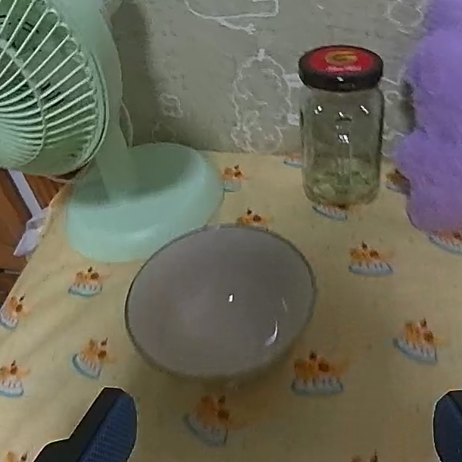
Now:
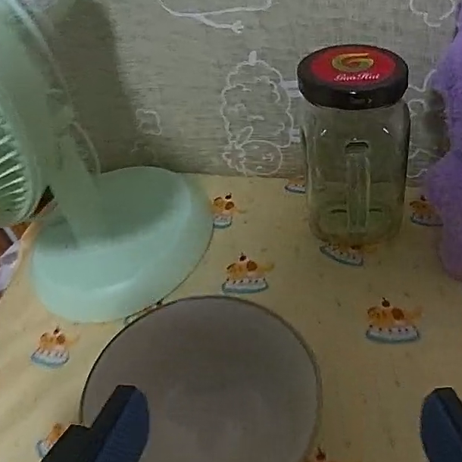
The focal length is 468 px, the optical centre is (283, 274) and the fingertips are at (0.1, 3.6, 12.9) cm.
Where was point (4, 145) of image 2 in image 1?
[85, 87]
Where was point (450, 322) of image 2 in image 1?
[417, 262]
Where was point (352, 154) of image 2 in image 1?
[339, 127]
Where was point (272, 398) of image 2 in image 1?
[276, 300]
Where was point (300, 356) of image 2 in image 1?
[299, 267]
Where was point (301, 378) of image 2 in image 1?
[299, 283]
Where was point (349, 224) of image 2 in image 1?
[336, 185]
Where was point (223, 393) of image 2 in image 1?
[236, 302]
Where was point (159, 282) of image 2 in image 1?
[179, 230]
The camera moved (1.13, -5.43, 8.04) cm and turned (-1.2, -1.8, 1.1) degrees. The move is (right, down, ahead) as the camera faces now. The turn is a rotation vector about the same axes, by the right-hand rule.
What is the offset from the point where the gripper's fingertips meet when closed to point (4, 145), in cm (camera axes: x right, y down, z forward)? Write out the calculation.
In image 1: (85, 87)
Lens distortion: too large to triangulate
Estimated depth ≈ 18.4 cm
Right of the camera ≈ -13.0 cm
Down from the camera ≈ -6.0 cm
From the fingertips = (right, down, depth) - fingertips = (-13.0, -6.0, 18.4) - (0.1, 3.6, 12.9) = (-13.1, -9.6, 5.5) cm
Would the fingertips close on that exact spot? no
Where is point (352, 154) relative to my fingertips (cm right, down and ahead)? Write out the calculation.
In image 1: (339, 127)
Lens distortion: too large to triangulate
Estimated depth ≈ 28.2 cm
Right of the camera ≈ 4.3 cm
Down from the camera ≈ -7.5 cm
From the fingertips = (right, down, depth) - fingertips = (4.3, -7.5, 28.2) - (0.1, 3.6, 12.9) = (4.2, -11.1, 15.3) cm
Would the fingertips close on that exact spot? no
